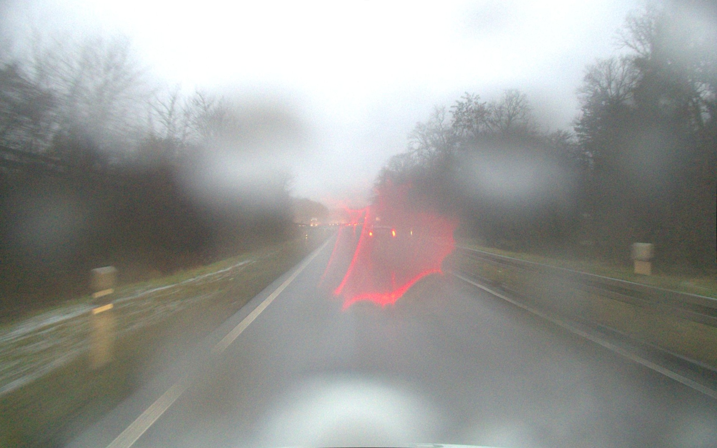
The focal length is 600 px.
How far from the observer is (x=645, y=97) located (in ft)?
99.4

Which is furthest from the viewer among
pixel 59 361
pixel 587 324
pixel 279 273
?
pixel 279 273

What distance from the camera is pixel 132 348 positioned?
23.9 ft

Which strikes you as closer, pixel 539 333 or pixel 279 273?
pixel 539 333

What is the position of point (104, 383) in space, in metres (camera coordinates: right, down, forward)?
(-2.52, 1.50, 5.83)

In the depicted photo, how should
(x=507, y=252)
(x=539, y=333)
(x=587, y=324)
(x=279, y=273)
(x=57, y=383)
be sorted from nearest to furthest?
(x=57, y=383), (x=539, y=333), (x=587, y=324), (x=279, y=273), (x=507, y=252)

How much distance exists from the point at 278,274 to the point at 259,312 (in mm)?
7894

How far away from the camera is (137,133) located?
2502 centimetres

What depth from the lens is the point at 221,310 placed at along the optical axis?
34.1 ft

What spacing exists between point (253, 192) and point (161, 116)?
2001cm

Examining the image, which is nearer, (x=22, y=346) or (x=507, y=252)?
(x=22, y=346)

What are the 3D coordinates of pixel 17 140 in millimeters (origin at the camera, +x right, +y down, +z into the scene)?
(-9280, -2029, 16119)

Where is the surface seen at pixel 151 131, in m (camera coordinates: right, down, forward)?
(-10.41, -4.17, 29.53)

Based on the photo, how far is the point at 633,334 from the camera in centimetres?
850

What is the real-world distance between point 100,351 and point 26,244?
1338 cm

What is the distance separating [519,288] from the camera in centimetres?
1424

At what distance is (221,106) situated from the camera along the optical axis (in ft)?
122

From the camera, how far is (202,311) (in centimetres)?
1035

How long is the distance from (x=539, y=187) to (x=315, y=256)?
20326mm

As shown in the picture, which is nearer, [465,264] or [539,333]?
[539,333]

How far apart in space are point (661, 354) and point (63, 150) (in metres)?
17.3

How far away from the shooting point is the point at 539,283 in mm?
14428

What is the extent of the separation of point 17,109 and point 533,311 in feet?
45.6
